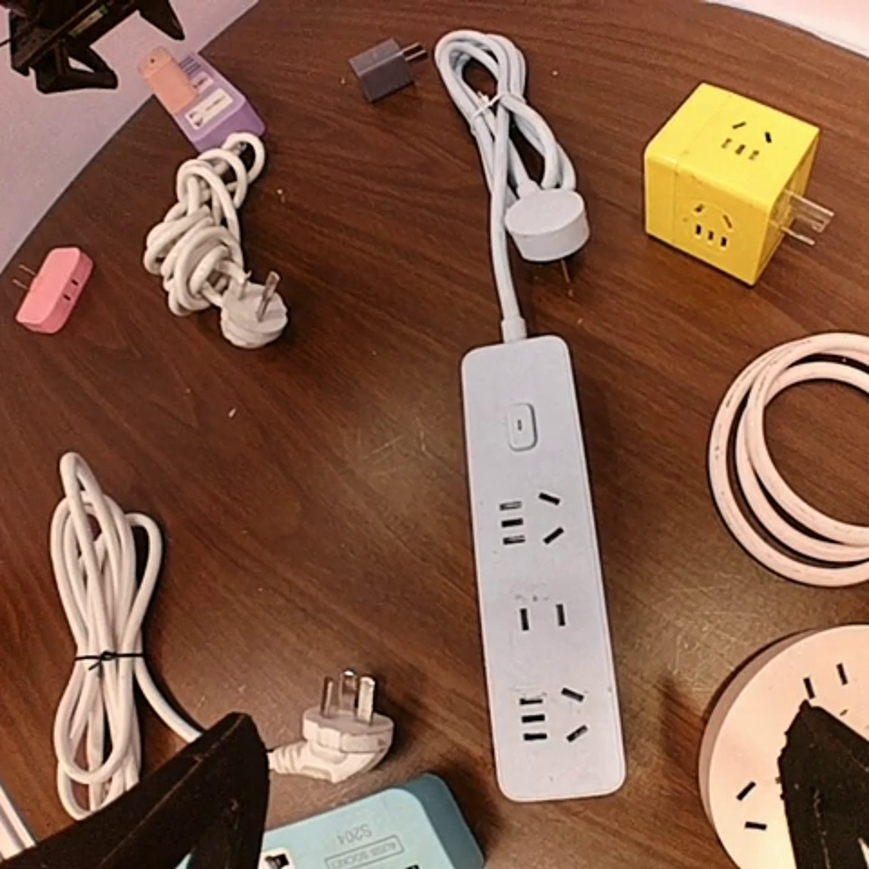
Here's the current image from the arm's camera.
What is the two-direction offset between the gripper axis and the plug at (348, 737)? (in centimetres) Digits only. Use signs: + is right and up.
(-6.2, -9.3)
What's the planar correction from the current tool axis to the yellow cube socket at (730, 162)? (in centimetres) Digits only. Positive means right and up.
(8.4, 9.7)
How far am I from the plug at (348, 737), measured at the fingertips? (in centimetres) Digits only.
13.4
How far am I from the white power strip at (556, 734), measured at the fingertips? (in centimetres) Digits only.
10.9
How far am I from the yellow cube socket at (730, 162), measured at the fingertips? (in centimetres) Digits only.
22.4
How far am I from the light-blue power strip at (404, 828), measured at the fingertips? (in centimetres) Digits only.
13.1
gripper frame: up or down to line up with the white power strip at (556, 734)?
down
